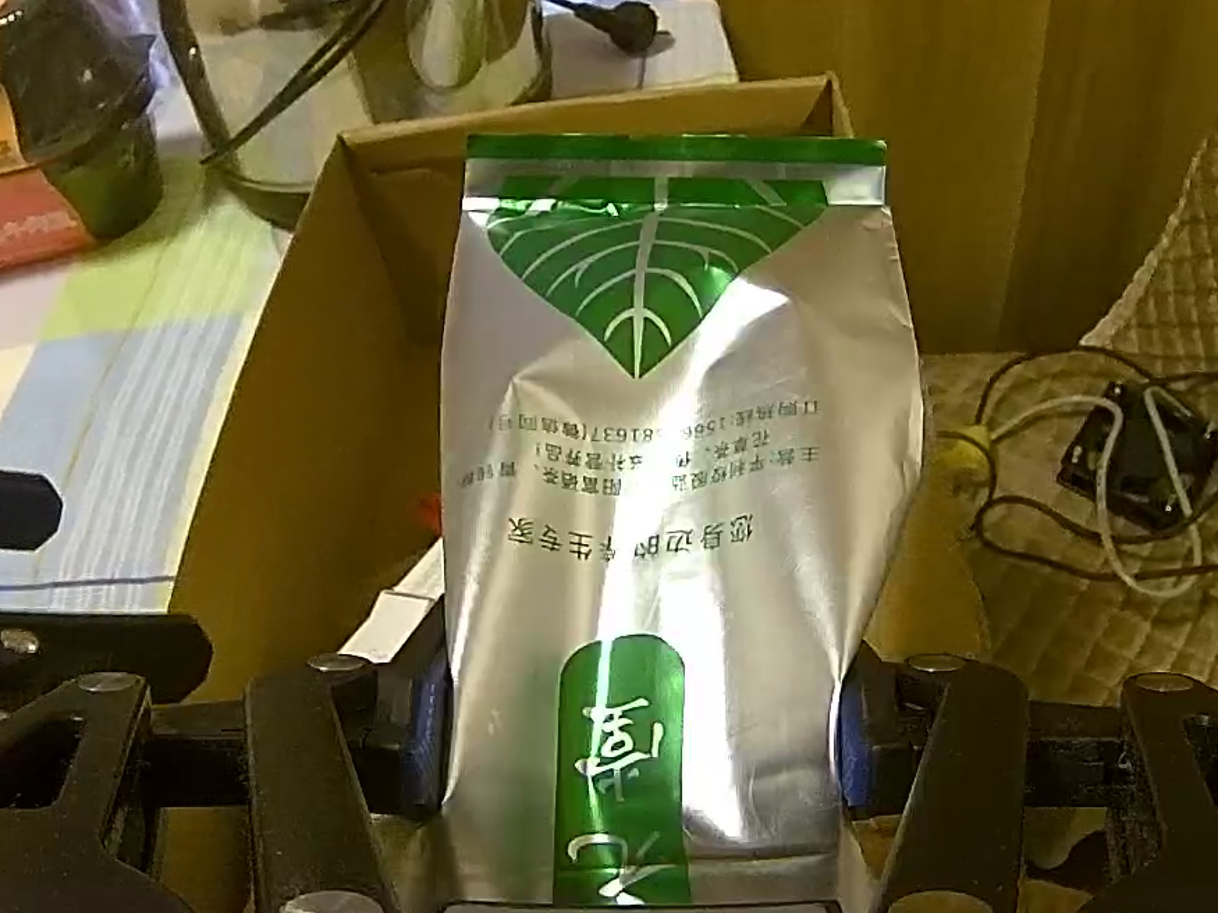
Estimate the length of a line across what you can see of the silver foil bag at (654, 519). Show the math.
True span ≈ 5.5 cm
Edge pixels: (444, 519), (901, 519)
Span in the image = 901 − 444 = 457 px
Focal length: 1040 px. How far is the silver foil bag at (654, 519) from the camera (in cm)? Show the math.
Distance from the camera = focal length × true span ÷ span in the image = 1040 × 5.5 ÷ 457 = 12.5 cm
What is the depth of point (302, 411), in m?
0.371
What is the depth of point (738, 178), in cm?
15.0
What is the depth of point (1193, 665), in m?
0.670
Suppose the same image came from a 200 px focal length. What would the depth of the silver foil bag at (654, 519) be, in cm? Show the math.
Distance from the camera = focal length × true span ÷ span in the image = 200 × 5.5 ÷ 457 = 2.4 cm
